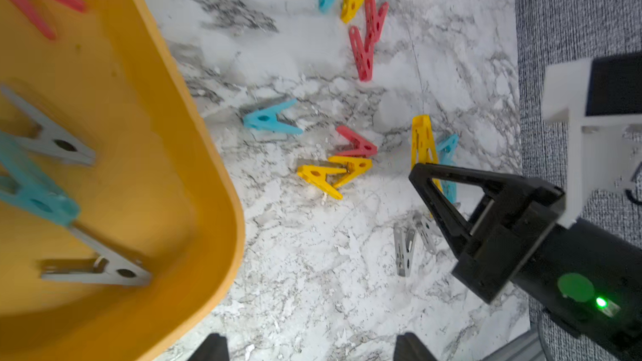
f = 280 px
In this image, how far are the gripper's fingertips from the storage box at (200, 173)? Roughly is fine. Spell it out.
twelve centimetres
